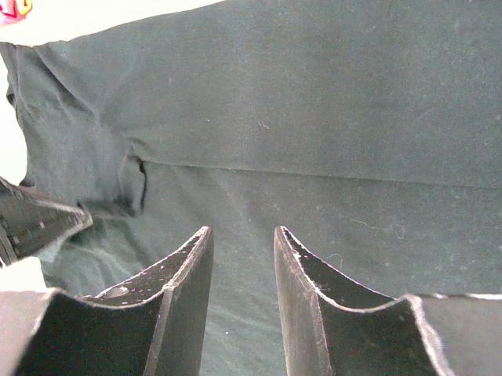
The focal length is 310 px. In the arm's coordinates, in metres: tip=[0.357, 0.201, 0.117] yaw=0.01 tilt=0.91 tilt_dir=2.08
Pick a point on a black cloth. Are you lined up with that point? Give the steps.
Black cloth: at (339, 121)
Spot straight below the gripper: (313, 206)
Offset right in the image ≈ 0.019 m
Offset up in the image ≈ 0.062 m
Image right, in the arm's axes = (cos(yaw), sin(yaw)) = (cos(0.01), sin(0.01)) = (1.000, 0.010)
Image up, in the arm's axes = (-sin(yaw), cos(yaw)) = (-0.010, 1.000)
Move = offset right · image right + offset up · image up = 0.019 · (1.000, 0.010) + 0.062 · (-0.010, 1.000) = (0.018, 0.062) m
Target = tip + move = (0.357, 0.201) + (0.018, 0.062) = (0.375, 0.263) m
Distance to move = √(0.018² + 0.062²) = 0.065 m
Lined up (within 0.02 m)? 0.065 ≥ 0.02, so no
